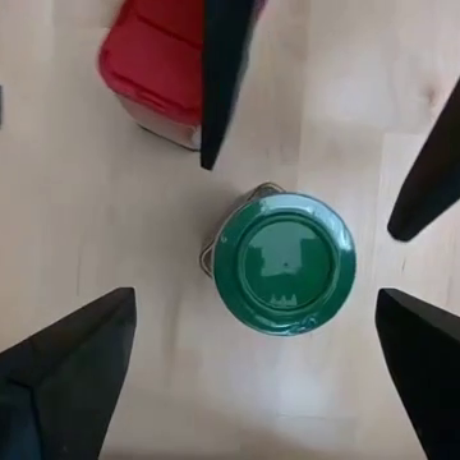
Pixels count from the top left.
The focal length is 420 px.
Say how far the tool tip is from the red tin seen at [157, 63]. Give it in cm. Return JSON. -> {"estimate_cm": 9.3}
